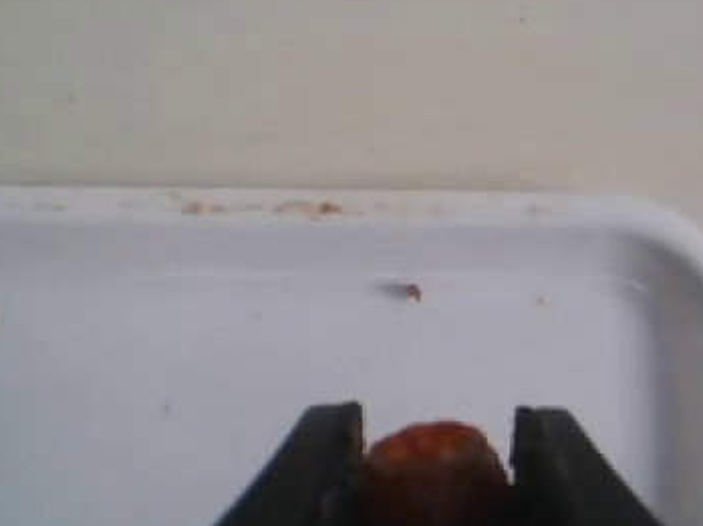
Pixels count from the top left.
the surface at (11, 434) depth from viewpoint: 7.6 in
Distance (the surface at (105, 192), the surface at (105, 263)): 0.6 in
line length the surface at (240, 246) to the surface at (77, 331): 1.4 in
